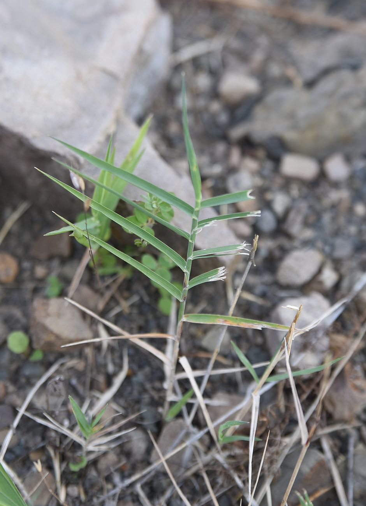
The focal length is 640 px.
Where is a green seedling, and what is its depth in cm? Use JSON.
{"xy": [159, 245], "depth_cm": 26.8}
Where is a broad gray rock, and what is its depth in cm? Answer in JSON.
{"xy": [307, 341], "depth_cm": 33.7}
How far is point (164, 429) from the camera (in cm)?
31.9
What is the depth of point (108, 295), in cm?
35.3
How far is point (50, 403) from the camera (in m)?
0.323
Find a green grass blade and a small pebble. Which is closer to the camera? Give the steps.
Green grass blade: pixel (124, 224), depth: about 26.7 cm
Small pebble: pixel (299, 267), depth: about 37.5 cm
Comparison: 26.7 < 37.5
Closer: green grass blade
